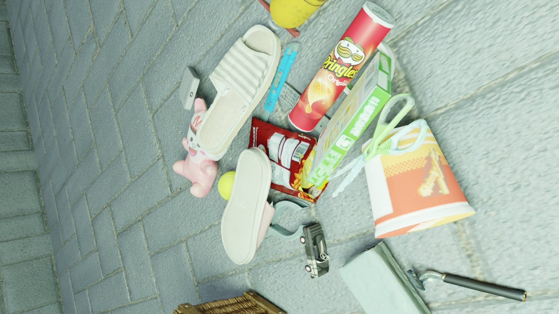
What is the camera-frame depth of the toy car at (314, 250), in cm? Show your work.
Opposite edges: (309, 223), (319, 276)
Physical size across the view ≈ 9.5 cm
Size in the image = sqrt((319 - 309)^2 + (276 - 223)^2) = 54 px
Focal length ≈ 400 px
Distance = focal length * physical size / size in the image = 400 * 9.5 / 54 = 70.4 cm
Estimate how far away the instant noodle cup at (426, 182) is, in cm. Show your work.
Opposite edges: (374, 235), (461, 188)
Physical size across the view ≈ 12.9 cm
Size in the image = sqrt((461 - 374)^2 + (235 - 188)^2) = 99 px
Distance = focal length * physical size / size in the image = 400 * 12.9 / 99 = 52.1 cm
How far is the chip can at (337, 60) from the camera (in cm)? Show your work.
Opposite edges: (382, 9), (299, 130)
Physical size across the view ≈ 22.5 cm
Size in the image = sqrt((382 - 299)^2 + (130 - 9)^2) = 147 px
Distance = focal length * physical size / size in the image = 400 * 22.5 / 147 = 61.2 cm
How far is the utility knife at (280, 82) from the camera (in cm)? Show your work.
Opposite edges: (295, 42), (262, 119)
Physical size across the view ≈ 16.2 cm
Size in the image = sqrt((295 - 262)^2 + (119 - 42)^2) = 84 px
Distance = focal length * physical size / size in the image = 400 * 16.2 / 84 = 77.1 cm
